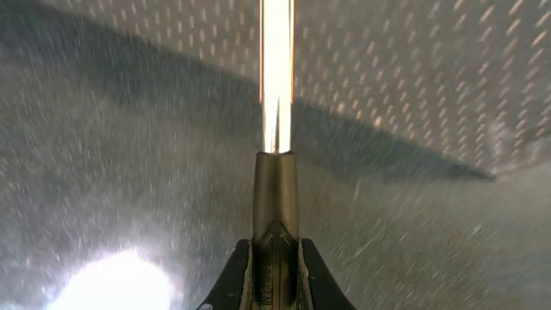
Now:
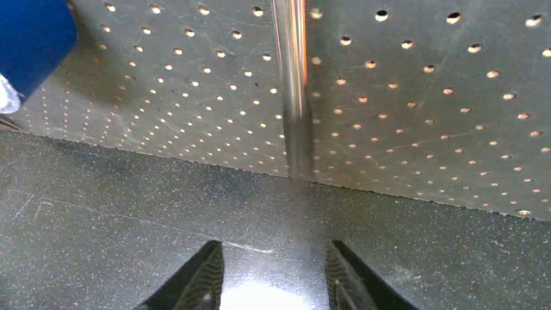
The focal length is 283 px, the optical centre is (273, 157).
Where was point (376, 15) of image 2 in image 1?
out of view
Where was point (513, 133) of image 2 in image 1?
[332, 18]
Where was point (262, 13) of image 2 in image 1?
out of view
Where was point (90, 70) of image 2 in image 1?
out of view
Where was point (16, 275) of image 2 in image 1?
out of view
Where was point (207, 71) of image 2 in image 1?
out of view
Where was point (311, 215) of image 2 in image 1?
[201, 88]
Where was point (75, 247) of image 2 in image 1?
out of view
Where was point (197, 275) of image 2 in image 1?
on the gripper
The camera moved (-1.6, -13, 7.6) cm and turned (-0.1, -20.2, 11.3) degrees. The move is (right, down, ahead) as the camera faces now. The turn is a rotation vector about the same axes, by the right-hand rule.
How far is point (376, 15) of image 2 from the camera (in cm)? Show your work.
Match in image 1: out of view, so can't triangulate
Estimated depth ≈ 11.0 cm
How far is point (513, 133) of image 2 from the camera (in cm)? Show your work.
Match in image 1: (332, 18)
Lens distortion: small
Corrected for the turn = (332, 18) rotated by (0.1, 20.2, -11.3) degrees = (414, -22)
Parallax in y = -22 - 133 = -155 px
Pixels from centre = -22 - 157 = -179 px
Depth = (focal length × move down - pixels from centre × move ahead) / parallax = (283 × (-13) - (-179) × 7.6) / (-155) = (-3679 - (-1360.4)) / (-155) = -2318.6 / (-155) = 15.0 cm
